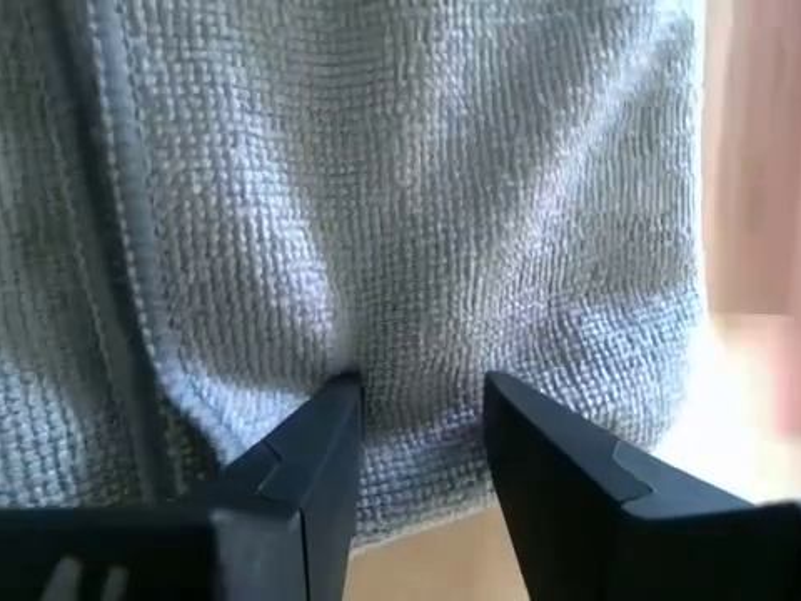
What planar move lines the claw up with the grey cloth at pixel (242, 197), no forward motion? [meters] Left 0.034 m; up 0.039 m.
